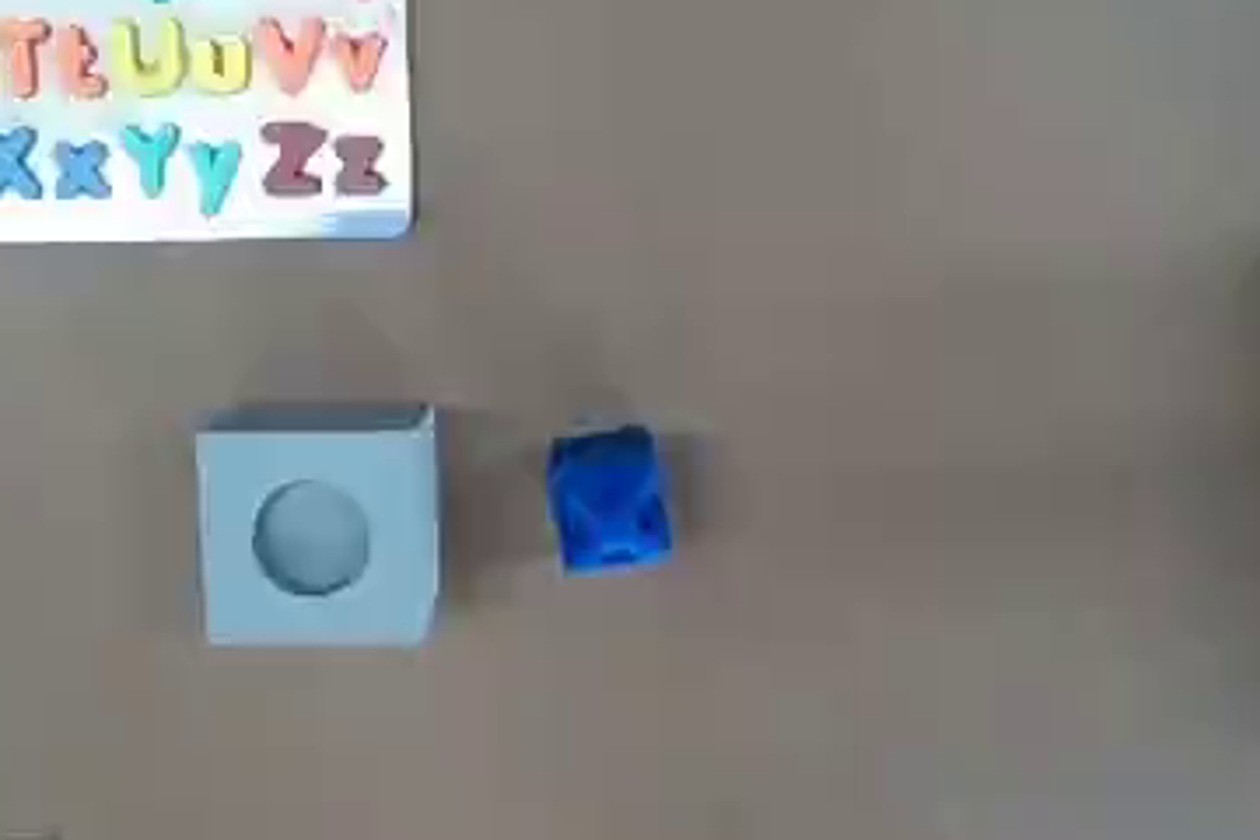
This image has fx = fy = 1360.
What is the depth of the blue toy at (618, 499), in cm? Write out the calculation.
Actual size ≈ 4.6 cm
Endpoints: (555, 509), (665, 492)
Size in the image = √((665 - 555)² + (509 - 492)²) = 111 px
Depth = focal length · actual size / size in the image = 1360 · 4.6 / 111 = 56.4 cm
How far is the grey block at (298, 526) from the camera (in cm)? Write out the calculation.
Actual size ≈ 9.8 cm
Endpoints: (201, 526), (439, 526)
Size in the image = 439 - 201 = 238 px
Depth = focal length · actual size / size in the image = 1360 · 9.8 / 238 = 56.0 cm
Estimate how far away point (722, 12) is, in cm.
59.5
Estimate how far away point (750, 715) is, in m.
0.650
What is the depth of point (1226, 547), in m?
0.634
